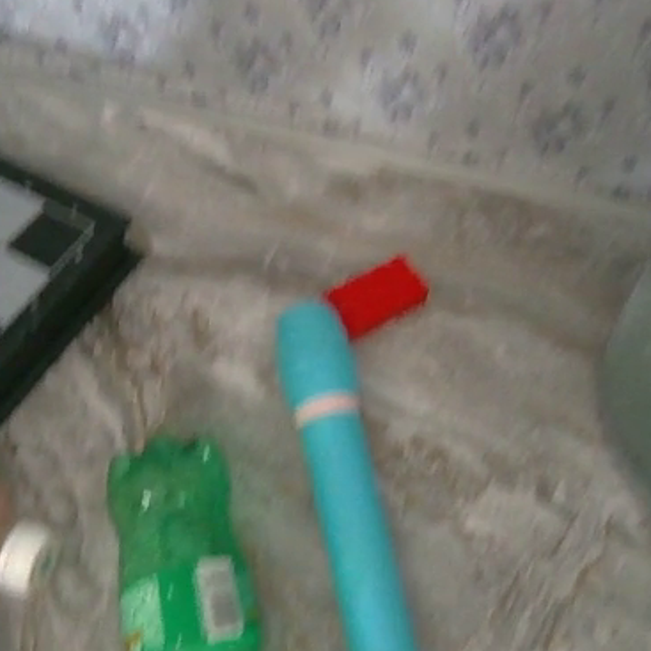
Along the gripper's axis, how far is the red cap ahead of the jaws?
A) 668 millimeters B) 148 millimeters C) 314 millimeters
C) 314 millimeters
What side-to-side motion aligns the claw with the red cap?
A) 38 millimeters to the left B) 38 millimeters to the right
B) 38 millimeters to the right
